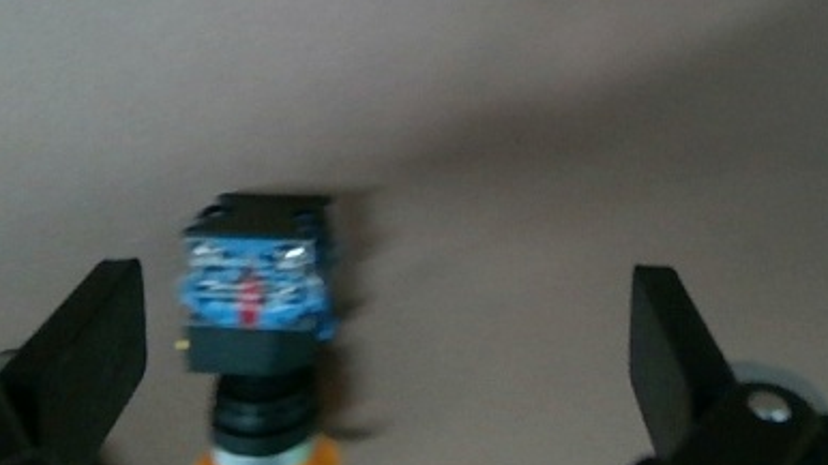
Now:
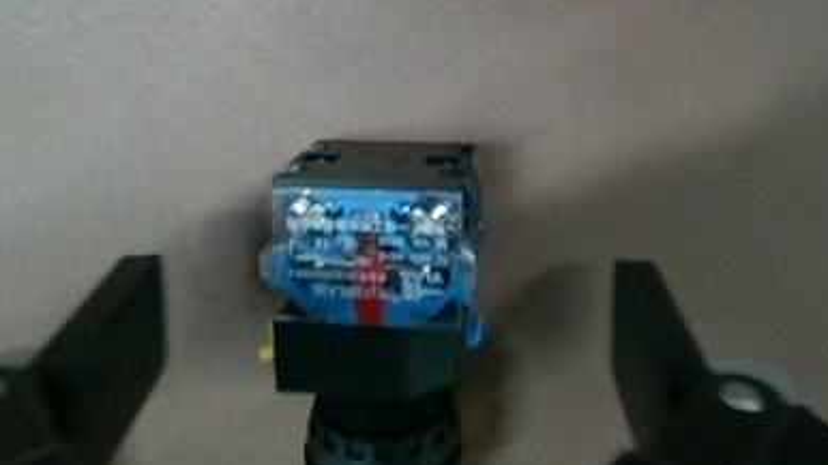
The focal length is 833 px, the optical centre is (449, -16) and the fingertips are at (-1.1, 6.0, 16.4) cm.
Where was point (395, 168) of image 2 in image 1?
[270, 221]
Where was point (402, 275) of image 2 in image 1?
[271, 295]
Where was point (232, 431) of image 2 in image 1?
[161, 397]
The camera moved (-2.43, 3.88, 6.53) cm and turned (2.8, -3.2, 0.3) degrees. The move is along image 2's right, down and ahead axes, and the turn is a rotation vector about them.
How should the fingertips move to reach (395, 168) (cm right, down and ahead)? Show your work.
Same point in image 1: (270, 221)
Lens distortion: small
Without the rotation = (270, 221) rotated by (-2.8, 3.2, -0.3) degrees = (317, 264)
Parallax in y = 264 - 168 = 96 px
Pixels from centre = 264 - (-16) = 280 px
Depth = (focal length × move down - pixels from centre × move ahead) / parallax = (833 × 3.88 - 280 × 6.53) / 96 = (3232.04 - 1828.4) / 96 = 1403.64 / 96 = 14.6 cm
Right of the camera = (x - centre x) × depth / focal length = (395 - 449) × 14.6 / 833 = -0.9 cm
Down from the camera = (y - centre y) × depth / focal length = (168 - (-16)) × 14.6 / 833 = 3.2 cm
From the fingertips = (right, down, depth) - fingertips = (-0.9, 3.2, 14.6) - (-1.1, 6.0, 16.4) = (0.2, -2.8, -1.8) cm
Between the fingers? no
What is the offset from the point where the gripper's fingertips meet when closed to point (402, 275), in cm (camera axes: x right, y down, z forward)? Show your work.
Same point in image 1: (271, 295)
Lens distortion: small
Without the rotation = (271, 295) rotated by (-2.8, 3.2, -0.3) degrees = (318, 340)
Parallax in x = 318 - 402 = -84 px
Pixels from centre = 318 - 449 = -131 px
Depth = (focal length × move right - pixels from centre × move ahead) / parallax = (833 × (-2.43) - (-131) × 6.53) / (-84) = (-2024.19 - (-855.43)) / (-84) = -1168.76 / (-84) = 13.9 cm
Right of the camera = (x - centre x) × depth / focal length = (402 - 449) × 13.9 / 833 = -0.8 cm
Down from the camera = (y - centre y) × depth / focal length = (275 - (-16)) × 13.9 / 833 = 4.9 cm
From the fingertips = (right, down, depth) - fingertips = (-0.8, 4.9, 13.9) - (-1.1, 6.0, 16.4) = (0.3, -1.1, -2.5) cm
Between the fingers? maybe
